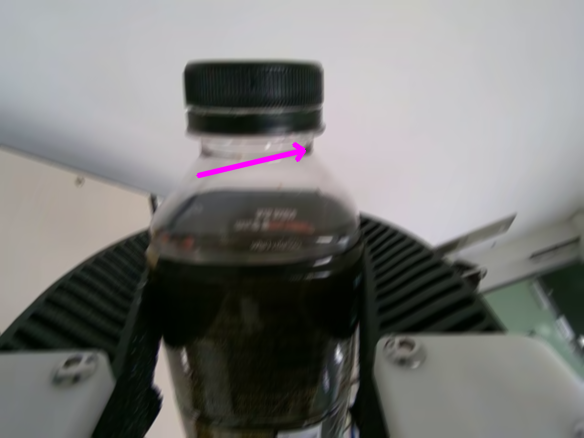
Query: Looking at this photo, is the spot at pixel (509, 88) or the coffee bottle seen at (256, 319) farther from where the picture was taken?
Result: The spot at pixel (509, 88)
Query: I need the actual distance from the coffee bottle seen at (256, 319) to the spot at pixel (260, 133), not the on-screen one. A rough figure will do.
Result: Approximately 46 millimetres
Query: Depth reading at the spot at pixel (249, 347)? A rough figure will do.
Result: Approximately 89 millimetres
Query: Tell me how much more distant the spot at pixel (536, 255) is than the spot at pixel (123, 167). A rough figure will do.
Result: Approximately 1027 millimetres
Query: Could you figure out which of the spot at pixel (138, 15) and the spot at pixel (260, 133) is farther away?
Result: The spot at pixel (138, 15)
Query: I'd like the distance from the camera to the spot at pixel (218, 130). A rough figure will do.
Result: Approximately 91 millimetres
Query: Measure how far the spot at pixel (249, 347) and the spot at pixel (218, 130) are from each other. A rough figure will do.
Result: Approximately 55 millimetres
